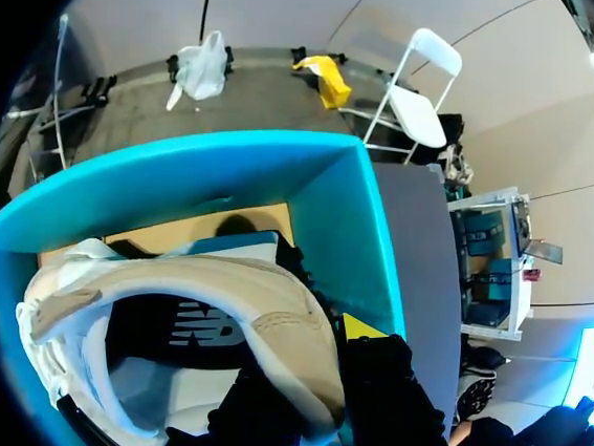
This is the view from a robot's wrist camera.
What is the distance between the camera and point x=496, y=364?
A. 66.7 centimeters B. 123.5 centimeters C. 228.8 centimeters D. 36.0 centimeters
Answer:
A
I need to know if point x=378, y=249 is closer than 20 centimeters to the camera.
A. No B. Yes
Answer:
B
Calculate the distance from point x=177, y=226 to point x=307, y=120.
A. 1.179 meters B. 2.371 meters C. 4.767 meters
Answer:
A
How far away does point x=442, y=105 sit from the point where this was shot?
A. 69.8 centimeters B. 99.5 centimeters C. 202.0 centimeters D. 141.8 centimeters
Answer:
D
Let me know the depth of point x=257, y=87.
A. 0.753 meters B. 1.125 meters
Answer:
B
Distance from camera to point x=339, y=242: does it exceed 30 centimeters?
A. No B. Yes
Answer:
A
